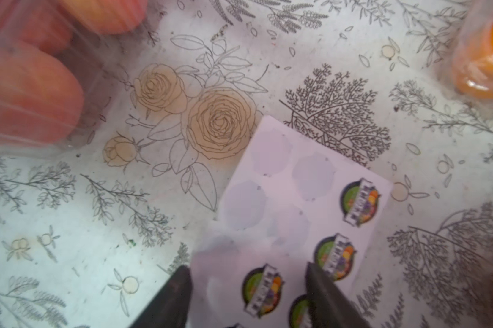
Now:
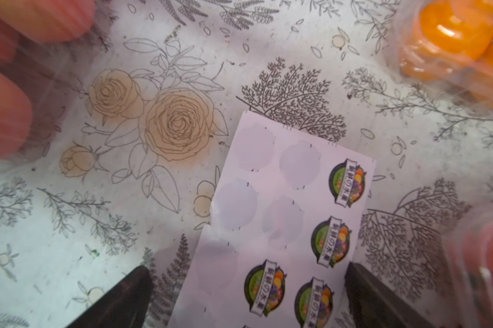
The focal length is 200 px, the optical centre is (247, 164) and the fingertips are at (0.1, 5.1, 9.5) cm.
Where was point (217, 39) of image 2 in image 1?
[263, 41]
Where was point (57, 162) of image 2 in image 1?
[100, 150]
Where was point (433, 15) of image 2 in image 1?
out of view
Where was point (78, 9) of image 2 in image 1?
[135, 3]
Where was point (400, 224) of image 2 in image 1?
[442, 246]
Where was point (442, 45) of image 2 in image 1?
out of view
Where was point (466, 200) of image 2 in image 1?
out of view
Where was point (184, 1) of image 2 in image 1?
[233, 1]
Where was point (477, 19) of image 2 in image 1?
out of view
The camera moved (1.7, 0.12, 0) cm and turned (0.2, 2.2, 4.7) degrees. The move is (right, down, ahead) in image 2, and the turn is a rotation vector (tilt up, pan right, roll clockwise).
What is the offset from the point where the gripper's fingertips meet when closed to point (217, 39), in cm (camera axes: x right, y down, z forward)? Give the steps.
Same point in image 1: (263, 41)
Lens distortion: small
Without the rotation = (263, 41) rotated by (-0.2, -2.2, -4.7) degrees = (245, 42)
Disparity in x = 245 − 217 = 28 px
Pixels from centre = 245 − 247 = -2 px
Depth = (focal length × move right − pixels from centre × move ahead) / disparity = (200 × 1.7 − (-2) × 0) / 28 = (340 − 0) / 28 = 340 / 28 = 12.1 cm
Right of the camera ≈ -1.8 cm
Down from the camera ≈ -7.1 cm
From the fingertips = (right, down, depth) − fingertips = (-1.8, -7.1, 12.1) − (0.1, 5.1, 9.5) = (-1.9, -12.2, 2.6) cm
Between the fingers? no
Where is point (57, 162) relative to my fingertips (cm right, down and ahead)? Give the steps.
Same point in image 1: (100, 150)
Lens distortion: small
Without the rotation = (100, 150) rotated by (-0.2, -2.2, -4.7) degrees = (87, 163)
Disparity in x = 87 − 57 = 30 px
Pixels from centre = 87 − 247 = -160 px
Depth = (focal length × move right − pixels from centre × move ahead) / disparity = (200 × 1.7 − (-160) × 0) / 30 = (340 − 0) / 30 = 340 / 30 = 11.3 cm
Right of the camera = (x − centre x) × depth / focal length = (57 − 247) × 11.3 / 200 = -10.7 cm
Down from the camera = (y − centre y) × depth / focal length = (162 − 164) × 11.3 / 200 = -0.1 cm
From the fingertips = (right, down, depth) − fingertips = (-10.7, -0.1, 11.3) − (0.1, 5.1, 9.5) = (-10.8, -5.2, 1.8) cm
Between the fingers? no
